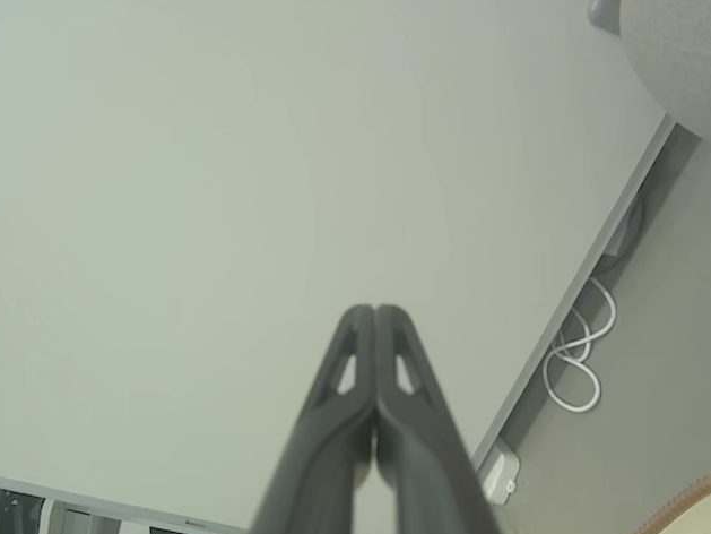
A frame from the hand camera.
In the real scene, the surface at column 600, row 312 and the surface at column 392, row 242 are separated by 14 inches, point to point.
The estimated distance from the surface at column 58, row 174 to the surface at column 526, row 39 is 24 inches.
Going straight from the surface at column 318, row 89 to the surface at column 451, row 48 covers 7 inches.
